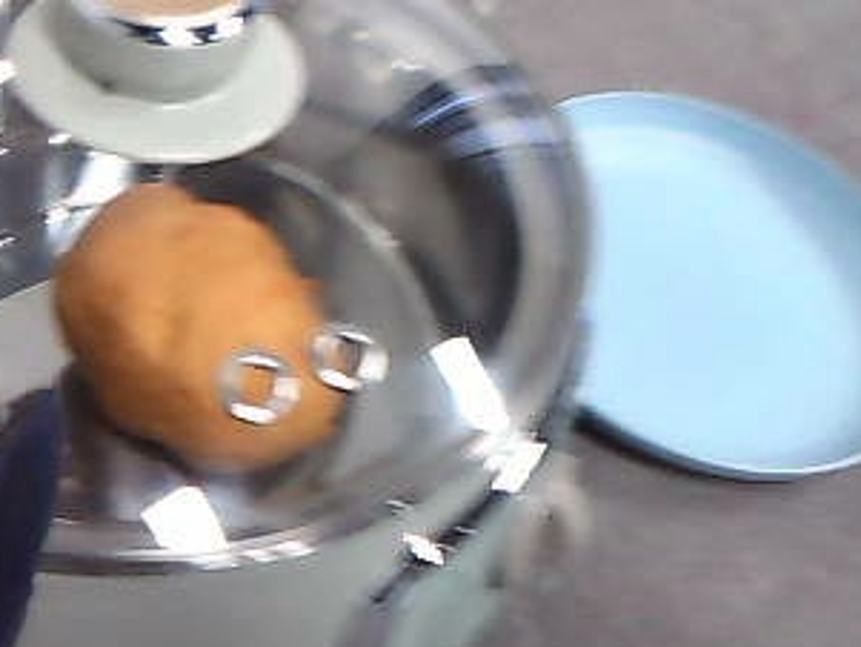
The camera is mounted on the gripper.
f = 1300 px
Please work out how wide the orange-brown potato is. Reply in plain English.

The orange-brown potato has a width of 6.5cm.

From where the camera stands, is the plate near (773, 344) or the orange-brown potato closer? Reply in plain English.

Comparing the plate near (773, 344) with the orange-brown potato, the nearer to the camera is the orange-brown potato.

